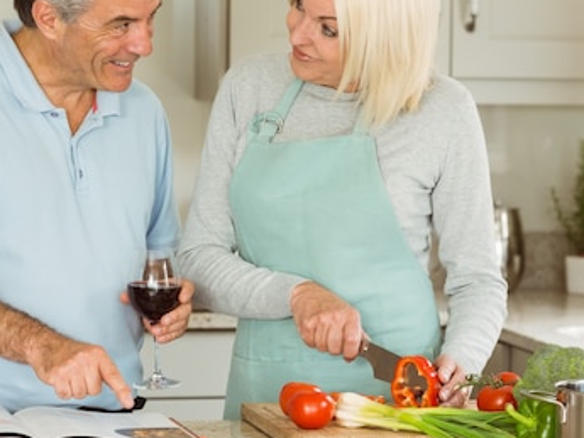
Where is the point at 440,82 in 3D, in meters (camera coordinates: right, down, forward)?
(0.24, -0.22, 2.56)

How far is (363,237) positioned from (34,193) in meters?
0.52

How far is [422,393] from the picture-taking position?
2.19m

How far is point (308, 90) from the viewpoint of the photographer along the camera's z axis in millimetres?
2555

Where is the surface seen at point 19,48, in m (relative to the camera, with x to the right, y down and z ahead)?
(-0.42, -0.26, 2.46)

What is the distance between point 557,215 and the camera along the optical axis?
438 centimetres

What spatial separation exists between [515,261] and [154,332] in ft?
6.69

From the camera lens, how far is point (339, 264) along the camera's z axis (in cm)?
253

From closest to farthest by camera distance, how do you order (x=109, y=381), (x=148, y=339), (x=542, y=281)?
(x=109, y=381) < (x=148, y=339) < (x=542, y=281)

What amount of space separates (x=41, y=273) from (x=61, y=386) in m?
0.39

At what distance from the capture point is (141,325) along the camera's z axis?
2515 millimetres

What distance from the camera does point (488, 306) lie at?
2.44 metres

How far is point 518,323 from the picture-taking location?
364cm

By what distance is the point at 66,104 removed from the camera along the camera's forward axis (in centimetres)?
246

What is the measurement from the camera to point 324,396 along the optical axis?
81.6 inches

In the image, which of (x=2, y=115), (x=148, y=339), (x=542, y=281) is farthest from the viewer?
(x=542, y=281)

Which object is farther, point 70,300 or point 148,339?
point 148,339

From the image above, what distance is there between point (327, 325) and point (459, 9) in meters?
1.81

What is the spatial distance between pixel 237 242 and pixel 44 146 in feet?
1.21

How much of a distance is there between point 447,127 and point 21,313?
28.5 inches

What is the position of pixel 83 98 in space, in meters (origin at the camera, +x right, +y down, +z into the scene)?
(-0.32, -0.19, 2.48)

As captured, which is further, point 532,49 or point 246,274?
point 532,49
